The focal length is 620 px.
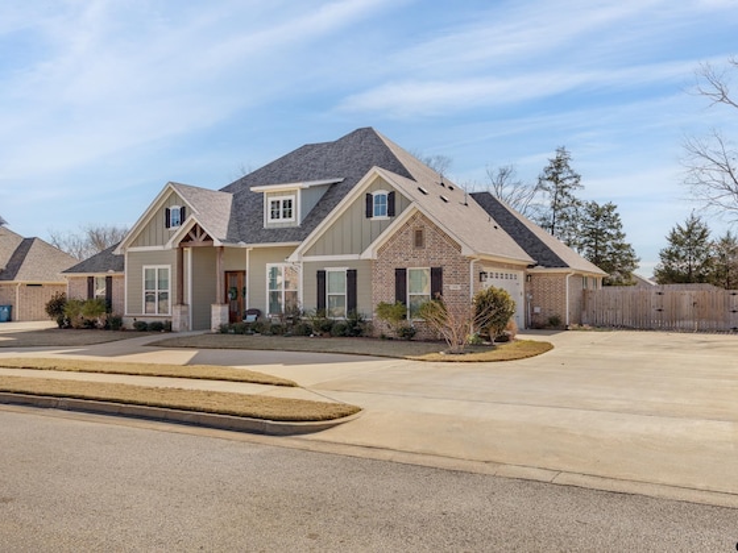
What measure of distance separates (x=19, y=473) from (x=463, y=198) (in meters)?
24.8

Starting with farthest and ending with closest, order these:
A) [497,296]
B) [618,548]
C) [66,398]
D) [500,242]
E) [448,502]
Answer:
[500,242] → [497,296] → [66,398] → [448,502] → [618,548]

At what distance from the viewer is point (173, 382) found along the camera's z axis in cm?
1263

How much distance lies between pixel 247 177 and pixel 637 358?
20911mm

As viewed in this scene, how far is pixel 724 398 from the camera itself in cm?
1037

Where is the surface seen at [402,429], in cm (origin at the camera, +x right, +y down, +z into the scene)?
(45, 206, 838)

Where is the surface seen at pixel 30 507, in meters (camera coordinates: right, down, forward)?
(-2.97, 2.03, 5.54)

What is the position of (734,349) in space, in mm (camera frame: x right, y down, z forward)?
(10872, 2172, 18365)

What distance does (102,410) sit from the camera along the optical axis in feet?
33.4

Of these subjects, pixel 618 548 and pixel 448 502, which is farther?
pixel 448 502

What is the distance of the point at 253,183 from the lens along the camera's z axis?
29.6 m

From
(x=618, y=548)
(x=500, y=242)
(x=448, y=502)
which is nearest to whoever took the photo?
(x=618, y=548)

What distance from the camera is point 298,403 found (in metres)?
9.76

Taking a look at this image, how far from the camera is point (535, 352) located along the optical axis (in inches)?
671

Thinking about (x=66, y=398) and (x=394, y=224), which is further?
(x=394, y=224)

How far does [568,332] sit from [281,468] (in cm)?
2047

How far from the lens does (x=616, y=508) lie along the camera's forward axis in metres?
5.39

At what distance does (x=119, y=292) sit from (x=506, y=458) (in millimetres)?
25229

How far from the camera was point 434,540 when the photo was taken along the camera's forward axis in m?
4.73

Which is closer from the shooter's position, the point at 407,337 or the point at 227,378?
the point at 227,378

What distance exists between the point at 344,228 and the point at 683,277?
107ft

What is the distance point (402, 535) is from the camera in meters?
4.84

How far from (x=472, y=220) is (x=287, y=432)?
1791 centimetres
